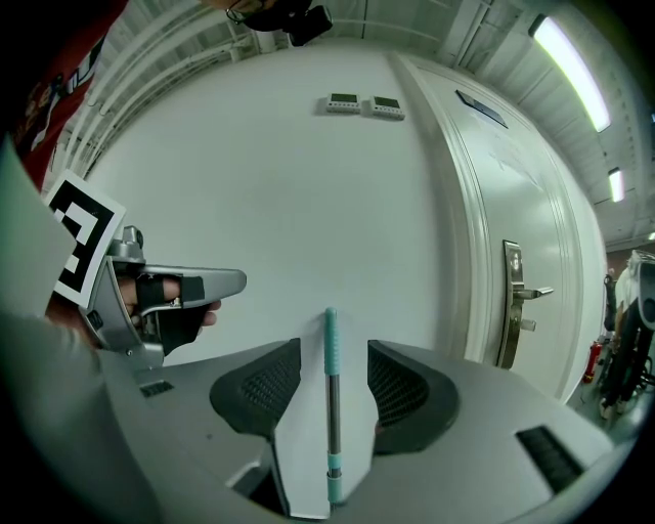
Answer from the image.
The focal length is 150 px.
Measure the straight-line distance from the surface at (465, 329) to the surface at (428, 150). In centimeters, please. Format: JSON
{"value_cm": 40.4}

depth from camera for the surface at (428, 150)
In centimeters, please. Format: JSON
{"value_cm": 29.3}

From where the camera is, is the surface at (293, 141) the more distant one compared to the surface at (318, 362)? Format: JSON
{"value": true}

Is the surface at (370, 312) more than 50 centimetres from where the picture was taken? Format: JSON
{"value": false}

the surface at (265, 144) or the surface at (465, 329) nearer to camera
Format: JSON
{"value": "surface at (465, 329)"}

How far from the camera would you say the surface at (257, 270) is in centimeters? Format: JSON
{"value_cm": 25.2}

